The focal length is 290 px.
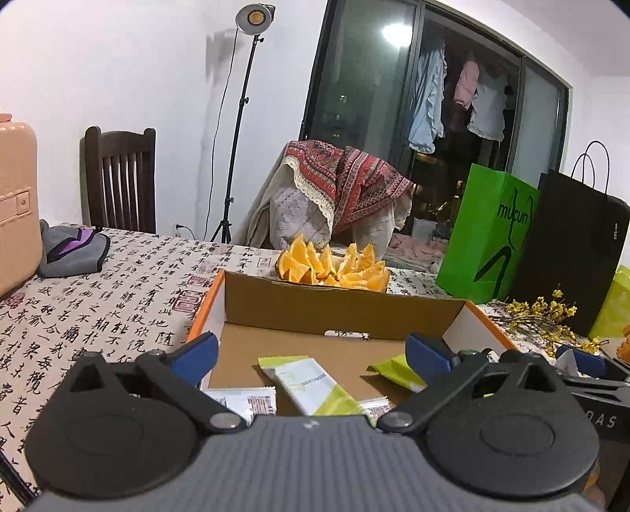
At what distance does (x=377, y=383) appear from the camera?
298 mm

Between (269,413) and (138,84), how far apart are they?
1.036m

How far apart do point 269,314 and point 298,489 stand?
1.025ft

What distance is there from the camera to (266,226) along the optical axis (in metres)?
1.142

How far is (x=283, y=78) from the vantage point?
5.012 ft

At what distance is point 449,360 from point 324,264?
418mm

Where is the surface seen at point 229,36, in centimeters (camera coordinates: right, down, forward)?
(-48.7, -131.6, 129.7)

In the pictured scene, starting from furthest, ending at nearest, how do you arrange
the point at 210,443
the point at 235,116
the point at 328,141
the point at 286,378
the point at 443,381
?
the point at 328,141, the point at 235,116, the point at 286,378, the point at 443,381, the point at 210,443

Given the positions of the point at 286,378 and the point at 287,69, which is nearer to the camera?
the point at 286,378

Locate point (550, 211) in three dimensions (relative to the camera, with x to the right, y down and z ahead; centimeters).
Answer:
(51.5, -11.0, 47.8)

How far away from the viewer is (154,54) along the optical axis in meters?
0.746

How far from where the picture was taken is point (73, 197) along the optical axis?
22.09 inches

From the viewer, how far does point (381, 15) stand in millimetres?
1498

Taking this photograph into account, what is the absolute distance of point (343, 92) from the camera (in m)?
1.734

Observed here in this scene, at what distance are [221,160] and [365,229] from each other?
0.940 metres

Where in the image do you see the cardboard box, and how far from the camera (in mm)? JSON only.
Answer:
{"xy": [338, 311], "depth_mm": 354}

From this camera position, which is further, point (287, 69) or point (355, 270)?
point (287, 69)

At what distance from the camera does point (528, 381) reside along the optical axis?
7.5 cm
